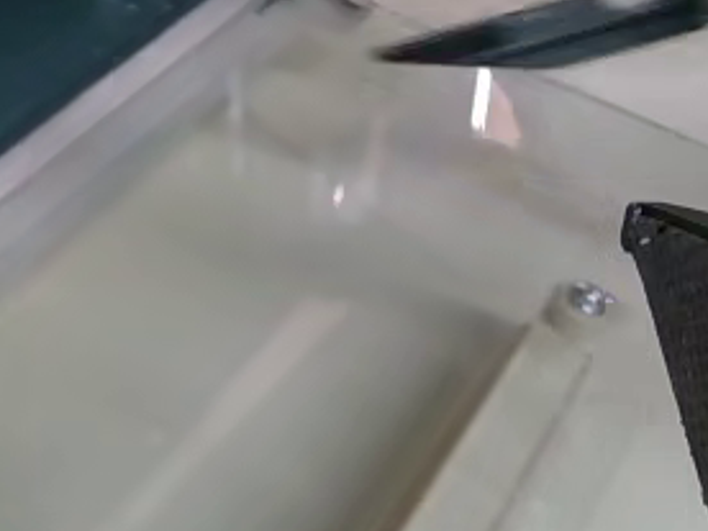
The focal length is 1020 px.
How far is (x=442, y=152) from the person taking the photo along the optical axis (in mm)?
327

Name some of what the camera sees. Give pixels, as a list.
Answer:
- glass door (401,373)

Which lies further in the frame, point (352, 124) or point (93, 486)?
point (352, 124)

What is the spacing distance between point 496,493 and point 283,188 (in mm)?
116

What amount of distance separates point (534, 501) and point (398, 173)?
11.2cm

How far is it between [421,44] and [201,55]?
0.068m

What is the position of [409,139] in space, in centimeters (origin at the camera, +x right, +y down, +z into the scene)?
(1.7, -4.1, 32.8)

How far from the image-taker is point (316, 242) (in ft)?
0.967

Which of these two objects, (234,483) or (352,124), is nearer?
(234,483)

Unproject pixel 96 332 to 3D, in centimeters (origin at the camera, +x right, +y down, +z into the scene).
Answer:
(-6.7, 1.8, 26.0)

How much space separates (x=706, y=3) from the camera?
0.244 meters

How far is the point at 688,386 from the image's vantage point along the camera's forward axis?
0.101m

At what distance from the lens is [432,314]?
289 millimetres

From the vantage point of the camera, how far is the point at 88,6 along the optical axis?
12.34 inches

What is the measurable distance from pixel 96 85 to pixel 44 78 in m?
0.037

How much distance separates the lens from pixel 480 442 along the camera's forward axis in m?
0.236

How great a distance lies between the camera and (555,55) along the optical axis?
26.6 centimetres
